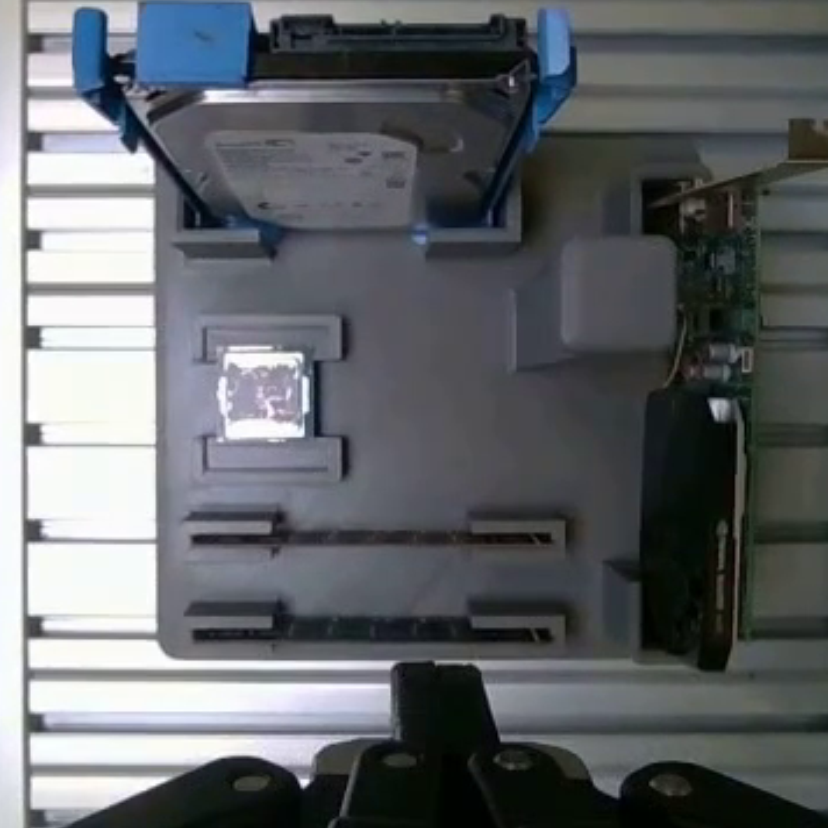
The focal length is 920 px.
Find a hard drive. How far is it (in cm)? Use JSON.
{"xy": [310, 122], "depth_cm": 23.4}
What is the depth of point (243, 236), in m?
0.33
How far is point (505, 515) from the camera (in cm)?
36.2
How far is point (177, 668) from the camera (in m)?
0.37
